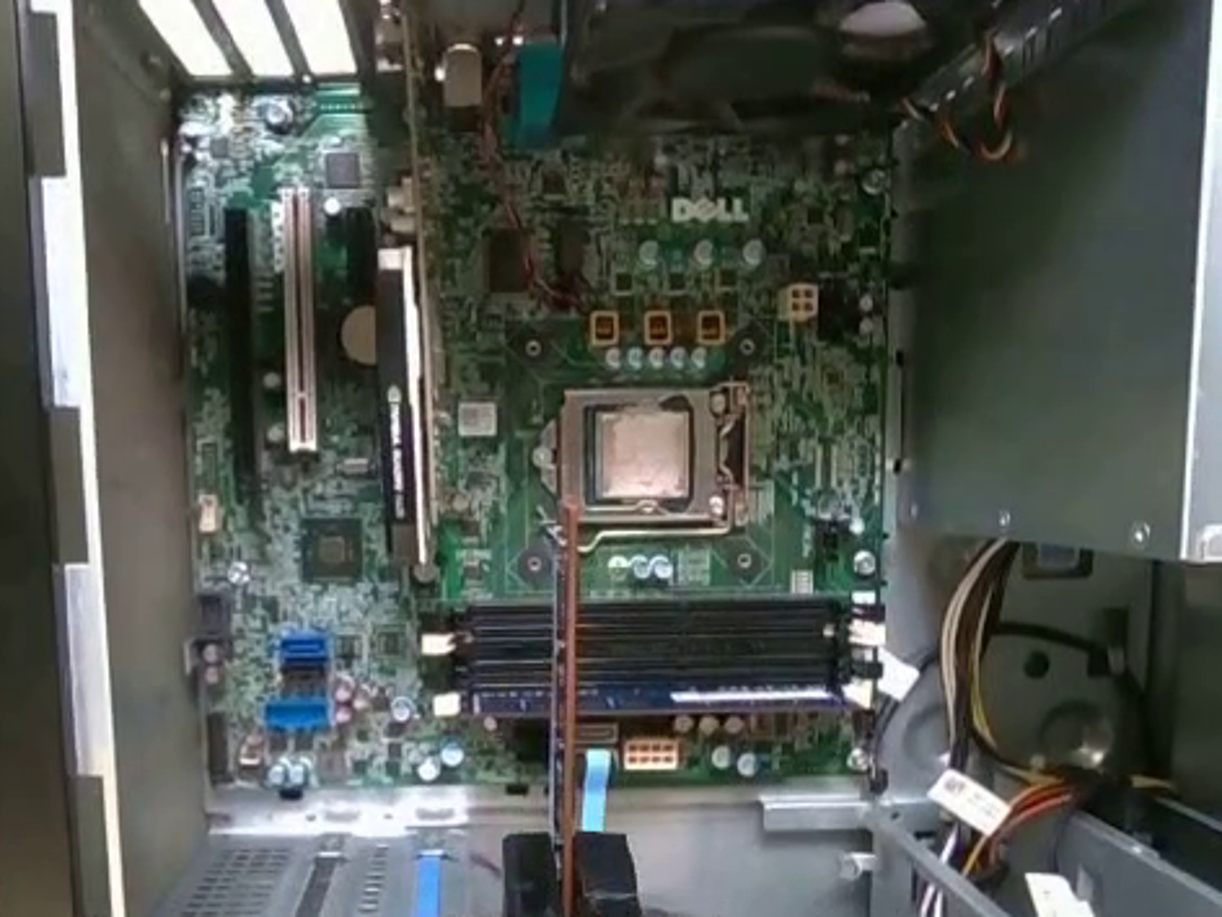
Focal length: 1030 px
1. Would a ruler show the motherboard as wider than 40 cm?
no
